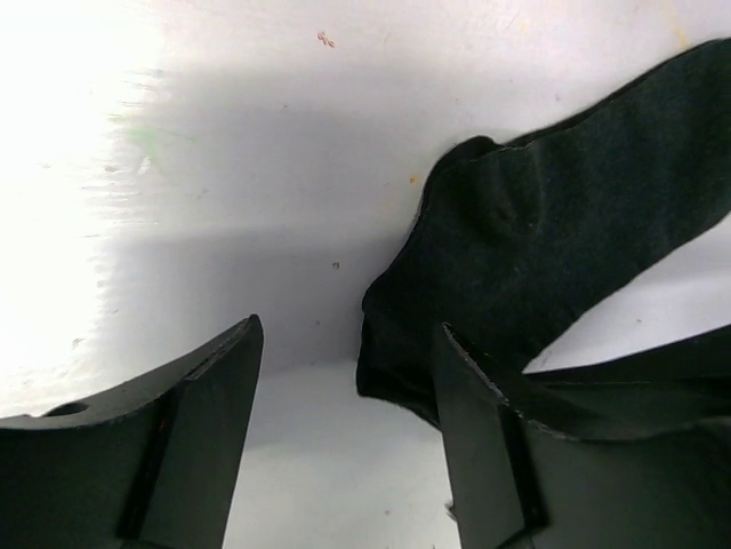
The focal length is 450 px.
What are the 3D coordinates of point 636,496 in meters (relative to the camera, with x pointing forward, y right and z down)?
(0.044, 0.027, 0.022)

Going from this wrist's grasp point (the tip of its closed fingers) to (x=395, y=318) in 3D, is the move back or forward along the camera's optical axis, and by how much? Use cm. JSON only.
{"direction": "forward", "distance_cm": 3.0}

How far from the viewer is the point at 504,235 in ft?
0.593

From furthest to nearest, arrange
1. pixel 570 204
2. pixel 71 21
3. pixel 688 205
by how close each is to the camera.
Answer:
pixel 688 205
pixel 570 204
pixel 71 21

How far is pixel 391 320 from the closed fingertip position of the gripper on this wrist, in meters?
0.034

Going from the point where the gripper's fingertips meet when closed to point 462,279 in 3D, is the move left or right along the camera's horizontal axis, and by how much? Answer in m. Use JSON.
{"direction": "right", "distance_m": 0.046}

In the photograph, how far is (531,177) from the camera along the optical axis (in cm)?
17.9

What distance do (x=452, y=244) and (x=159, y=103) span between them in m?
0.113

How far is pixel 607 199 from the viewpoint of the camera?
200mm

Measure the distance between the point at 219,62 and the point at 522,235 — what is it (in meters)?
0.129

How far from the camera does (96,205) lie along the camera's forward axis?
13.3 cm

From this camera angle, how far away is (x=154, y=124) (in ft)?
0.432

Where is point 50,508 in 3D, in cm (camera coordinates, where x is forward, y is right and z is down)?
(5.6, -4.0, 2.9)

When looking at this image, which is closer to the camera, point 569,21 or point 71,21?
point 71,21

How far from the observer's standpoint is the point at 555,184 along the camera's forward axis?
0.614ft

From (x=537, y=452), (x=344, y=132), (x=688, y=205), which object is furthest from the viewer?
(x=688, y=205)

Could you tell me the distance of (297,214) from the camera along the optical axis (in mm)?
156

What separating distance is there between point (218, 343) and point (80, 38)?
9.1 cm

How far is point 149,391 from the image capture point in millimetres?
86

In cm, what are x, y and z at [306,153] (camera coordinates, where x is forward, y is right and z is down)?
(15.1, -1.9, -4.2)

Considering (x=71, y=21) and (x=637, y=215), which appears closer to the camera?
(x=71, y=21)

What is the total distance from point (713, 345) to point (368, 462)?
13.8 cm

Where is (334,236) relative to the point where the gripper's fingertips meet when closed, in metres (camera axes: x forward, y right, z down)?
(0.013, -0.005, -0.033)

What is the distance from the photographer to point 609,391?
0.425 ft

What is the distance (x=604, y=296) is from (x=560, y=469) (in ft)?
0.632

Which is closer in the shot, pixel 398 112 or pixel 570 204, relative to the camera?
pixel 398 112

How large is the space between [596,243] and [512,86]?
0.276 feet
